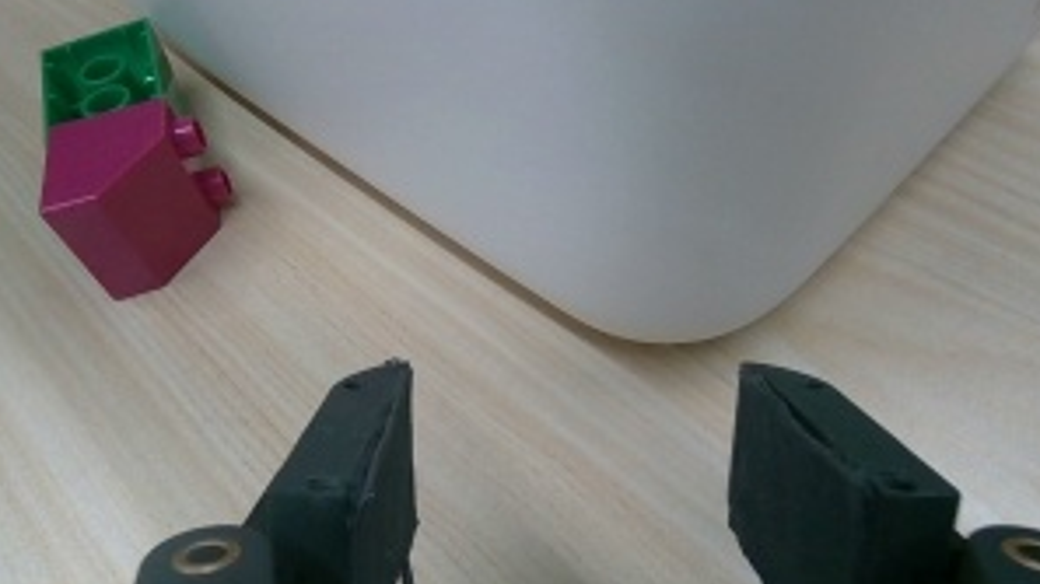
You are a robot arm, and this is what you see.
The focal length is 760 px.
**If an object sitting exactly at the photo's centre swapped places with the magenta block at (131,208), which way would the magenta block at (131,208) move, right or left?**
right

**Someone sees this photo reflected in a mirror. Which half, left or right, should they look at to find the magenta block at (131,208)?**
right

